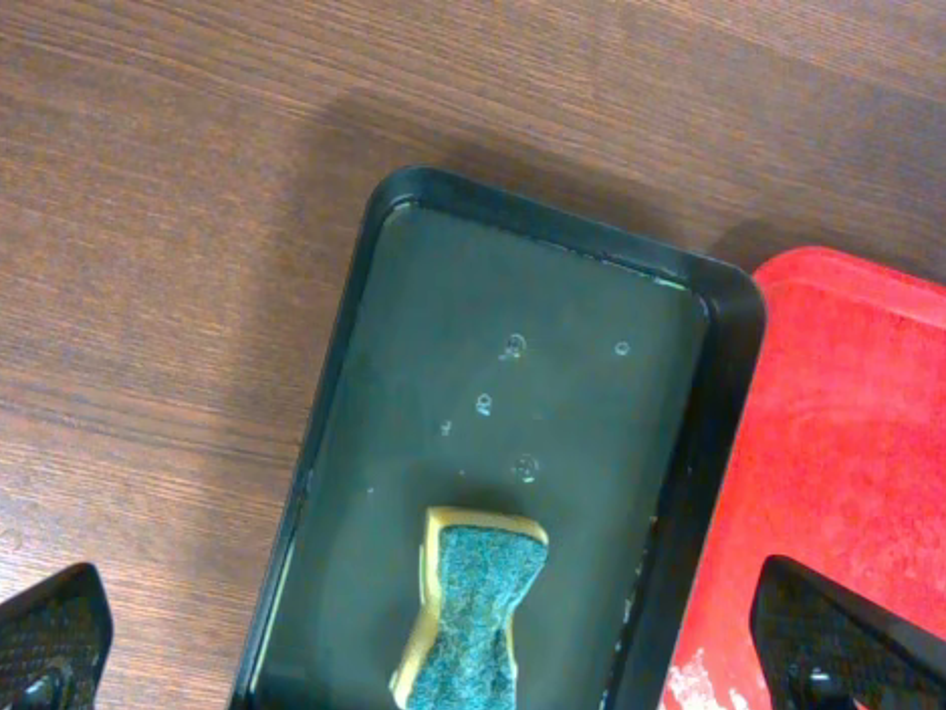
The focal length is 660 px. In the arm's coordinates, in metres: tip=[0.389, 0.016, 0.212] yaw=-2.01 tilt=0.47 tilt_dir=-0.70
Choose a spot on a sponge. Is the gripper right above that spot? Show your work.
Sponge: pixel (454, 678)
Going straight down, the gripper lands at: (372, 435)
Gap right in the picture ~ 0.038 m
Gap up in the picture ~ -0.108 m
Picture right, in the arm's axes = (cos(yaw), sin(yaw)) = (cos(-2.01), sin(-2.01)) = (-0.425, -0.905)
Picture up, in the arm's axes = (-sin(yaw), cos(yaw)) = (0.905, -0.425)
Move = gap right * picture right + gap up * picture up = 0.038 * (-0.425, -0.905) + (-0.108) * (0.905, -0.425) = (-0.114, 0.012) m
Goal = tip + move = (0.389, 0.016) + (-0.114, 0.012) = (0.275, 0.028) m
Length of the move = sqrt((-0.114)**2 + 0.012**2) = 0.115 m
Lined up (within 0.02 m)? 0.115 >= 0.02, so no
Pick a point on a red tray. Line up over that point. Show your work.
Red tray: pixel (902, 481)
Going straight down, the gripper lands at: (372, 435)
Gap right in the picture ~ 0.288 m
Gap up in the picture ~ -0.026 m
Picture right, in the arm's axes = (cos(yaw), sin(yaw)) = (cos(-2.01), sin(-2.01)) = (-0.425, -0.905)
Picture up, in the arm's axes = (-sin(yaw), cos(yaw)) = (0.905, -0.425)
Move = gap right * picture right + gap up * picture up = 0.288 * (-0.425, -0.905) + (-0.026) * (0.905, -0.425) = (-0.146, -0.250) m
Goal = tip + move = (0.389, 0.016) + (-0.146, -0.250) = (0.243, -0.234) m
Length of the move = sqrt((-0.146)**2 + (-0.250)**2) = 0.290 m
Lined up already (within 0.02 m)? 0.290 >= 0.02, so no
